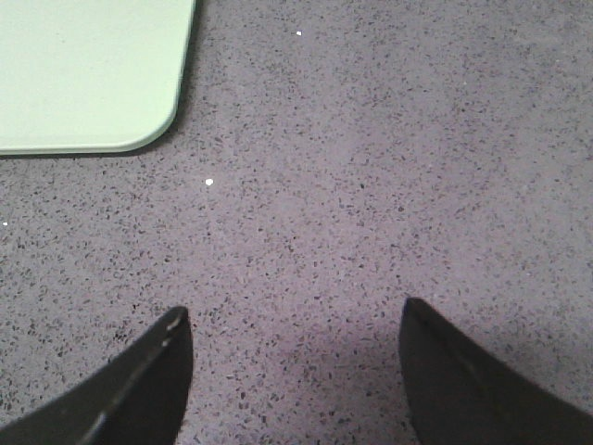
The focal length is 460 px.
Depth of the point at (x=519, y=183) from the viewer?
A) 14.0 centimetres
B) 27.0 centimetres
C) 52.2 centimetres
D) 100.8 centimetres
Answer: B
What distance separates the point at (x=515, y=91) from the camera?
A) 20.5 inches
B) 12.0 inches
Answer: B
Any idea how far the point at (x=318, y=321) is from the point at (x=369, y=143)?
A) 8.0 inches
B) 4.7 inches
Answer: B
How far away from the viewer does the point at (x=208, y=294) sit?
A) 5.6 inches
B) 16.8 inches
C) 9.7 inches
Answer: C
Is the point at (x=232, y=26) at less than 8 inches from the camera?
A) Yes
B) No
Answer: B
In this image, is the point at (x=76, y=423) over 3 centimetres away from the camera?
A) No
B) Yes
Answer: B
